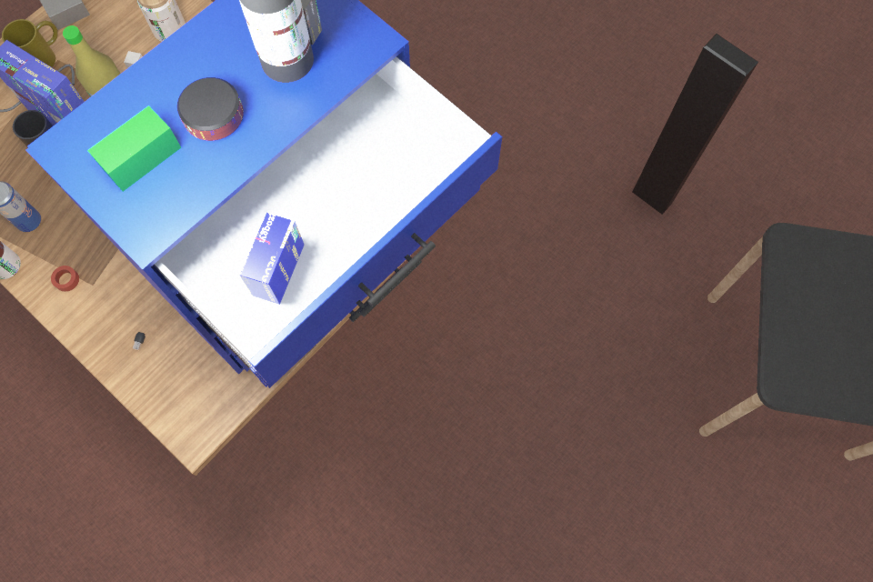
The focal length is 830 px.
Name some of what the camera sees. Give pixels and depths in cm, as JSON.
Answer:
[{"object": "block", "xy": [135, 148], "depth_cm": 109.0}, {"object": "mug", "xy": [32, 39], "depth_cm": 176.9}]

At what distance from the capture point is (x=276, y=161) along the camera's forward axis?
4.154 ft

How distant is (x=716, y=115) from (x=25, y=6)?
85.24 inches

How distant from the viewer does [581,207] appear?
7.971 feet

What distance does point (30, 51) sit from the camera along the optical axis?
1.78 m

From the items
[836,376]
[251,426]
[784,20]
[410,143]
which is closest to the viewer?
[410,143]

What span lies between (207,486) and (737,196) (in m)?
1.70

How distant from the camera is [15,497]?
2149 millimetres

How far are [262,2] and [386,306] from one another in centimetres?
136.4

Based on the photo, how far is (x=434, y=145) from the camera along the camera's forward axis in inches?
50.20

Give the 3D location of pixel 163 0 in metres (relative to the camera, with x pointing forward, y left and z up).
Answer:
(1.764, 0.580, 0.617)

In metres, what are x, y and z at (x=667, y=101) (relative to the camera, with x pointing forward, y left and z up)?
(2.551, -0.708, 0.582)

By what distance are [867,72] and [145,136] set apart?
2.33m

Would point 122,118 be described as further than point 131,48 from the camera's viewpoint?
No

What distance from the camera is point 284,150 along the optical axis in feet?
3.79

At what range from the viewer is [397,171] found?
126.0 cm

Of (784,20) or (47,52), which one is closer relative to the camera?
(47,52)

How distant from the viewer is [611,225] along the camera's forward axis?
94.92 inches
